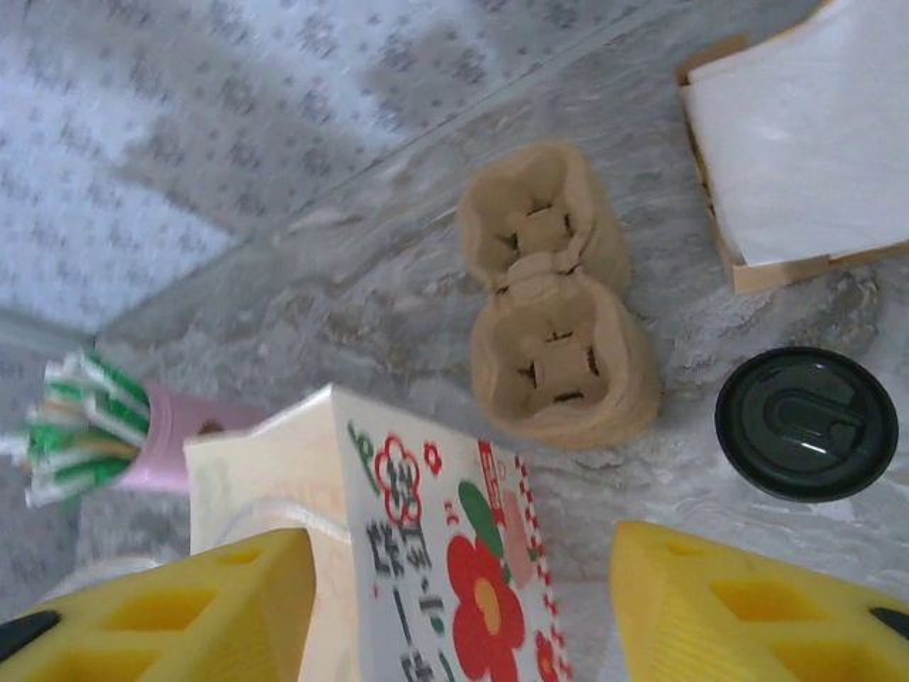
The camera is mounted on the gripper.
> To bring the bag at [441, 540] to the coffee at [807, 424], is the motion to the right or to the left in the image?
Right
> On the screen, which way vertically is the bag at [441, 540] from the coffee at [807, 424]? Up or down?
Down
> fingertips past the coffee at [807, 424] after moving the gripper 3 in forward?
No
